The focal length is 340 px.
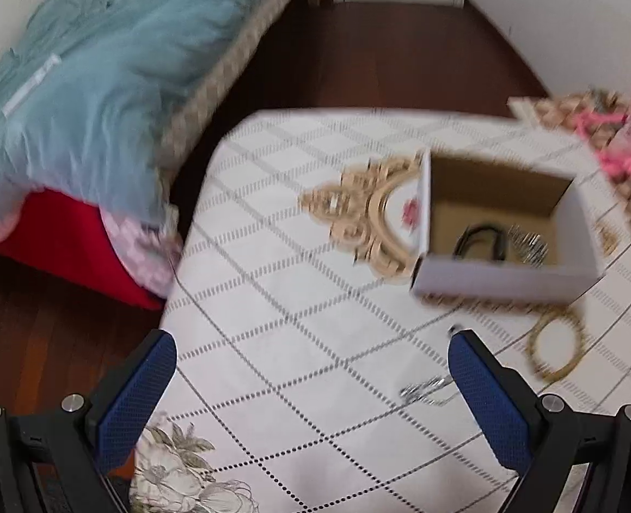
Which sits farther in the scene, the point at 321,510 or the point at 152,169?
the point at 152,169

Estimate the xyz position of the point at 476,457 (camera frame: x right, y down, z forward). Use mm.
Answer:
(134, 171, 220)

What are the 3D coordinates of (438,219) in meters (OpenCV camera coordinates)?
(0.131, -0.038, 0.337)

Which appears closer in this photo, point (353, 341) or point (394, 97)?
point (353, 341)

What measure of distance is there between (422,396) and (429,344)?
0.152 feet

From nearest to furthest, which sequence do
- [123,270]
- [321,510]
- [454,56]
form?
[321,510]
[123,270]
[454,56]

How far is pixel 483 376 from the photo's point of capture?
0.275 feet

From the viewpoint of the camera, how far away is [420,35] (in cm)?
143.4

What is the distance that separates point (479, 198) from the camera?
0.329 meters

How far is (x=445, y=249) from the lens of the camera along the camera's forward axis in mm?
319

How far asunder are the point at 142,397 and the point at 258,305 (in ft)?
0.755

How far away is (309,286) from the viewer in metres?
0.317

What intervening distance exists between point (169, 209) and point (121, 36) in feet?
1.040

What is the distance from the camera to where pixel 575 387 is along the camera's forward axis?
0.230 meters

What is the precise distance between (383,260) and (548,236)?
197 millimetres

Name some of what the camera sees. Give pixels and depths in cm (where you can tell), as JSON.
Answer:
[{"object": "blue duvet", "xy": [90, 93], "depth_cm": 32.1}, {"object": "wooden bead bracelet", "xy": [555, 347]}, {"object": "open cardboard box", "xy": [497, 281], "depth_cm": 25.2}]

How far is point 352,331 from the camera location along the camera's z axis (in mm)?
291

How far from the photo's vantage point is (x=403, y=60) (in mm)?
1296
